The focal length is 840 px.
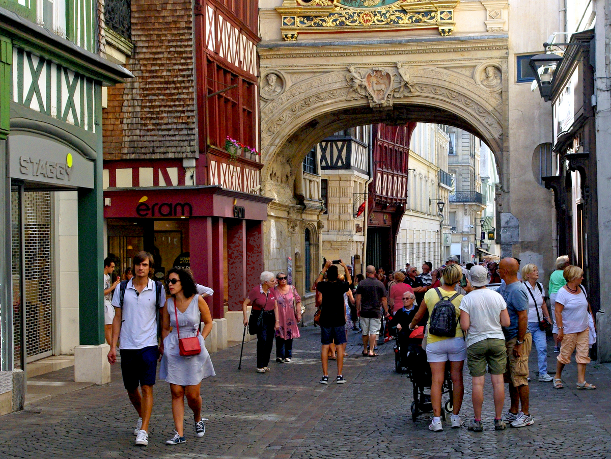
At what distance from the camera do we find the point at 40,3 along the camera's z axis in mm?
9953

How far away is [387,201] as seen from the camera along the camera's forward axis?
36.0 m

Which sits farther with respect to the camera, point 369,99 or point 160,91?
point 369,99

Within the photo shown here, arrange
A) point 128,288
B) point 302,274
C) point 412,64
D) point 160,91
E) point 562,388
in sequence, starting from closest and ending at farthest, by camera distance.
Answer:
point 128,288, point 562,388, point 160,91, point 412,64, point 302,274

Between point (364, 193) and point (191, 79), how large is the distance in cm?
1645

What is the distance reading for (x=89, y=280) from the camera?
10625 millimetres

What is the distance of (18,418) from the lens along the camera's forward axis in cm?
814

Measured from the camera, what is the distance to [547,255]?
1916 cm

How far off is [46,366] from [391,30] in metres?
11.2

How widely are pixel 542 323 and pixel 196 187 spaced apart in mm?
7353

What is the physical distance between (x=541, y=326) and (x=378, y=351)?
516 centimetres

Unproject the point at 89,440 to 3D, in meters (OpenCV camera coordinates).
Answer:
(-1.84, 1.79, 7.16)

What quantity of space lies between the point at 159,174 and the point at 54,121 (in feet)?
19.4

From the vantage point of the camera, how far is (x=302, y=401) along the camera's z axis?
9414 millimetres

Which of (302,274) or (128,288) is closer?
(128,288)

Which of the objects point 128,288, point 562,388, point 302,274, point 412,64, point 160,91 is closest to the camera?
point 128,288

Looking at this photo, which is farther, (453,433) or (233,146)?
(233,146)

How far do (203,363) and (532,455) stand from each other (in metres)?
2.76

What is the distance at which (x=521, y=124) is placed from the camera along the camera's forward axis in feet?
62.4

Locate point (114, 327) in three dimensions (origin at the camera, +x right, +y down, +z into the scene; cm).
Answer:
(-162, 83, 715)

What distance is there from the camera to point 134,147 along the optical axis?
50.8 ft

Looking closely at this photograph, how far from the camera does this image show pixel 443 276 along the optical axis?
7480 millimetres

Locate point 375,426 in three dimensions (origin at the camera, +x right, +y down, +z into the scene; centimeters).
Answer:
(64, 181, 775)
